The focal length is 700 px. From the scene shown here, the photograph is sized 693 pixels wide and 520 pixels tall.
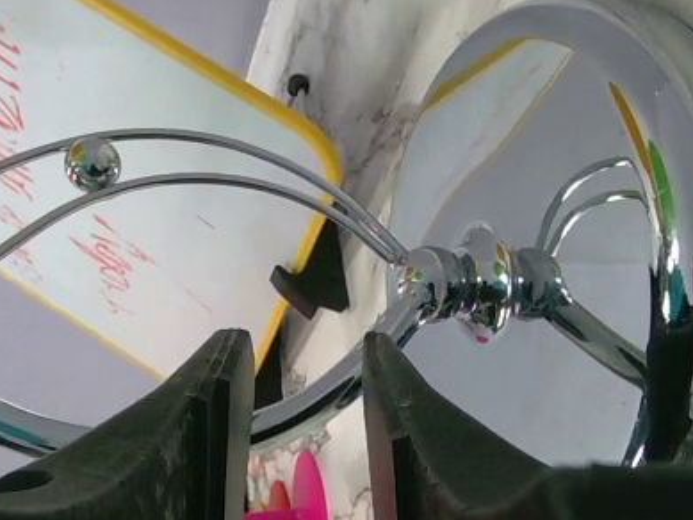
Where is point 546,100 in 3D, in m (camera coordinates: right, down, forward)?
(0.047, -0.038, 0.166)

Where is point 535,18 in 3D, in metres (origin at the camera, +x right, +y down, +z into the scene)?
(0.045, -0.057, 0.166)

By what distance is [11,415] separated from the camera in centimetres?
13.5

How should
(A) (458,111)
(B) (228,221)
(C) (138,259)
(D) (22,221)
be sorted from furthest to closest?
(D) (22,221) → (C) (138,259) → (B) (228,221) → (A) (458,111)

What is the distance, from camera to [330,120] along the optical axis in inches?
15.26

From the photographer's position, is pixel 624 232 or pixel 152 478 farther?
pixel 624 232

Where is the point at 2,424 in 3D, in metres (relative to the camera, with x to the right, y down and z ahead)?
(-0.067, 0.032, 0.134)

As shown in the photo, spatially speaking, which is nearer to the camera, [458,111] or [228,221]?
[458,111]

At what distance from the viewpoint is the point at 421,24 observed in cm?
27.3

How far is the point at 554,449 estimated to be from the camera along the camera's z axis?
0.556ft

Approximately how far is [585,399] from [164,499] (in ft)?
0.362

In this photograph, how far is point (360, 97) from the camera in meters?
0.340

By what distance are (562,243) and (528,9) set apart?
2.24 inches

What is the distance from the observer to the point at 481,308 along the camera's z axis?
171 millimetres

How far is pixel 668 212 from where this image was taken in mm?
127

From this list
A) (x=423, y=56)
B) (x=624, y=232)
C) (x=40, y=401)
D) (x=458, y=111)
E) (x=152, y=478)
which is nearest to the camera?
(x=152, y=478)

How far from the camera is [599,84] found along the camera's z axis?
149 millimetres

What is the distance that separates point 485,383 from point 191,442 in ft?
0.369

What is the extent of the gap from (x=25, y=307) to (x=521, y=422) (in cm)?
90.7

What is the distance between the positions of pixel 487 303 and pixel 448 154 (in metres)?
0.058

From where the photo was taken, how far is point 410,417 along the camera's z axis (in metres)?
0.095

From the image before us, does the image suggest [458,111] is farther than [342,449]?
No

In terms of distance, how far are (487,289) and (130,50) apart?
0.668 feet
